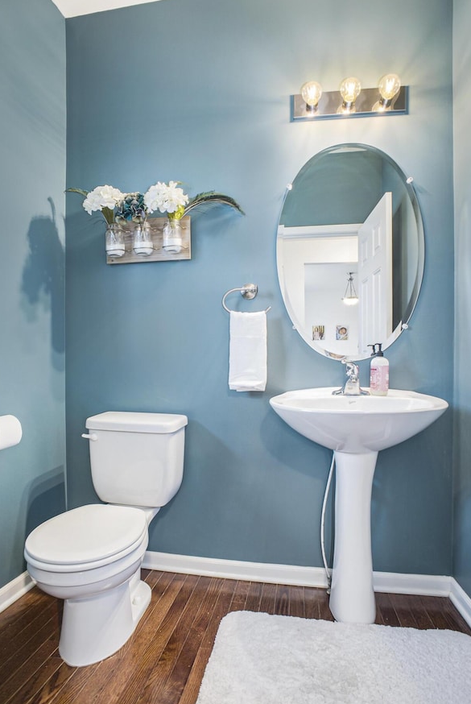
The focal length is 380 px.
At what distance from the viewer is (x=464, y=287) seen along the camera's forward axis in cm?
155

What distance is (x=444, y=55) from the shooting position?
163 centimetres

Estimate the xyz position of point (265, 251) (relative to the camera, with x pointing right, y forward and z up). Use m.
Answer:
(0.13, 1.72, 0.45)

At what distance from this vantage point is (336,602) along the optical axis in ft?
4.78

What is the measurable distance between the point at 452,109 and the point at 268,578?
216 cm

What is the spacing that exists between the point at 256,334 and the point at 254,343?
1.5 inches

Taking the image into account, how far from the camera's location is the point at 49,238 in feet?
5.86

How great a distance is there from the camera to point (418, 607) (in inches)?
60.5

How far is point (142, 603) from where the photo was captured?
4.90ft

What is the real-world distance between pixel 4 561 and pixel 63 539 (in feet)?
1.76

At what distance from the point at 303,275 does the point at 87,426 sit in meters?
1.13

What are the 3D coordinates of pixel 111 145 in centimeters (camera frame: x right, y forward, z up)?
(-60, 185, 99)

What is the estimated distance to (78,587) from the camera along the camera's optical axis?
1.11 metres

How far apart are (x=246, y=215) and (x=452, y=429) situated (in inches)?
50.2

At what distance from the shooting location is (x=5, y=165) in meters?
1.54

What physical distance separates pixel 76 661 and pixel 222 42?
2503 mm

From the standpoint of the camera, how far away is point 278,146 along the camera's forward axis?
5.62 ft

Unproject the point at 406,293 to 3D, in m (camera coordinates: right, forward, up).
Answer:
(0.72, 1.64, 0.25)
